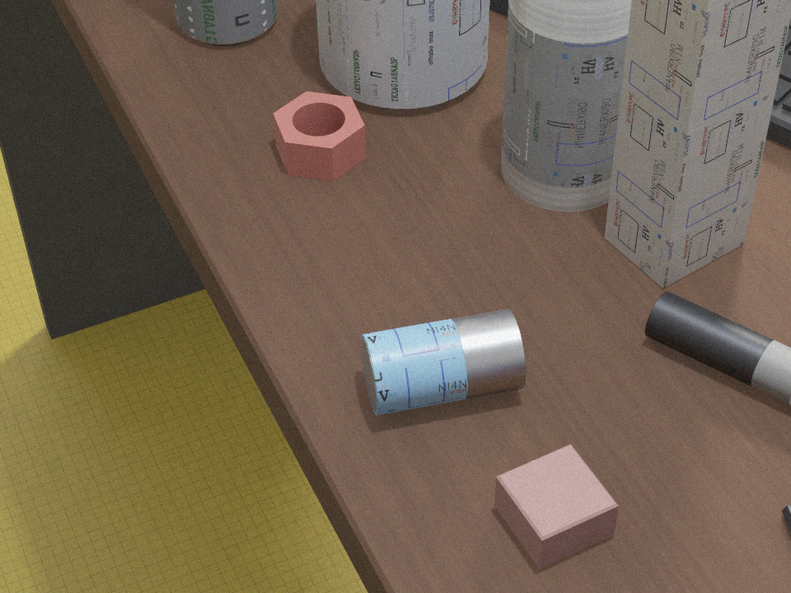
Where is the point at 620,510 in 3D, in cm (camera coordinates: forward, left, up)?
(59.4, -8.6, -8.2)

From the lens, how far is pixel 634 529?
0.587 m

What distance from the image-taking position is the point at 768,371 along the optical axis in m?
0.620

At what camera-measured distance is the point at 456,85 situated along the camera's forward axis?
0.756 meters

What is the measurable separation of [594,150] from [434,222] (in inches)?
3.14

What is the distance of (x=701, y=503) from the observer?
595 mm

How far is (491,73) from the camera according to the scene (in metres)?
0.784

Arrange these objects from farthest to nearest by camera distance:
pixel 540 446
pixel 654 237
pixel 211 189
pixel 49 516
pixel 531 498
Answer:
pixel 49 516 → pixel 211 189 → pixel 654 237 → pixel 540 446 → pixel 531 498

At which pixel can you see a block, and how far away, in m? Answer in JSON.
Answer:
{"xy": [555, 506], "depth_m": 0.571}

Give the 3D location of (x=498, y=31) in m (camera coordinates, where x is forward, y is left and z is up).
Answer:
(0.808, -0.053, 0.138)

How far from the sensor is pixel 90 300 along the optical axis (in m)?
1.526

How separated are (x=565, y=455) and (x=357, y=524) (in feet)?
0.274

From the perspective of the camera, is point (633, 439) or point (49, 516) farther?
point (49, 516)

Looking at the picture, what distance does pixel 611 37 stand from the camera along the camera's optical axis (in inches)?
25.35

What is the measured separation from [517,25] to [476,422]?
0.170 m

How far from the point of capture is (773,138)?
0.741 meters

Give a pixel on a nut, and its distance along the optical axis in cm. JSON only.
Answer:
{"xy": [332, 133], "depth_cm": 74.9}

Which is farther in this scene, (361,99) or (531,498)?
(361,99)

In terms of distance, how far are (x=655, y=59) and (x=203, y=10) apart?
270 millimetres
